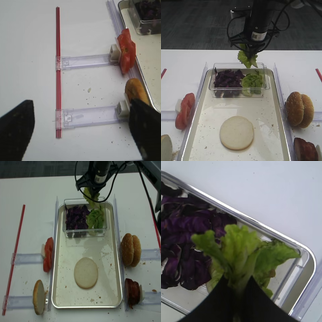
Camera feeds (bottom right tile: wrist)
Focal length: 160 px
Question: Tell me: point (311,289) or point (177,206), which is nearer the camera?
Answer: Point (177,206)

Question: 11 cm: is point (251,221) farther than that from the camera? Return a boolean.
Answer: True

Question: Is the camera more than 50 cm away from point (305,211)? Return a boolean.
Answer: False

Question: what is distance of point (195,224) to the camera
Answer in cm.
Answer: 21.5 cm

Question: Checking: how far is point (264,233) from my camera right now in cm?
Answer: 22.5 cm

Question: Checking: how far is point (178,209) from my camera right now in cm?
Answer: 20.6 cm

